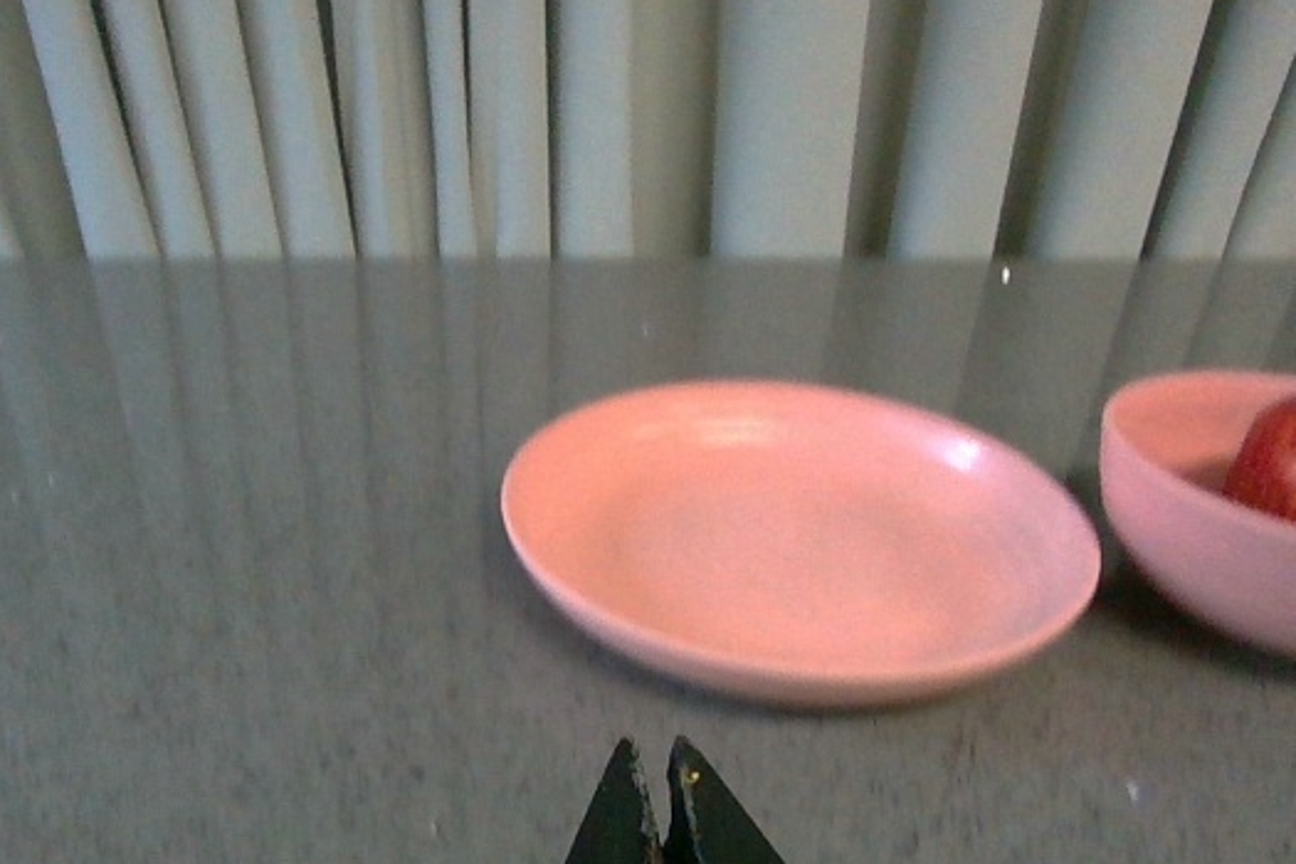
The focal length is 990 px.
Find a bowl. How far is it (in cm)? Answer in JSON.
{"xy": [1230, 556], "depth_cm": 27.2}
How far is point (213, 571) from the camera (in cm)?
34.8
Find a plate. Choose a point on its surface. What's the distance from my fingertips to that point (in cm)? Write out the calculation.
Where the fingertips would meet: pixel (631, 752), depth ≈ 10.2 cm
Plate: pixel (798, 536), depth ≈ 35.6 cm
Forward = object depth − fingertip depth = 35.6 − 10.2 = 25.4 cm
Right of the fingertips ≈ 8.3 cm
Down from the fingertips ≈ -2.4 cm
Distance = √(forward² + right² + down²) = √(25.4² + 8.3² + (-2.4)²) = 26.8 cm
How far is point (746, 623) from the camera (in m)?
0.313
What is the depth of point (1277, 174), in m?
0.667
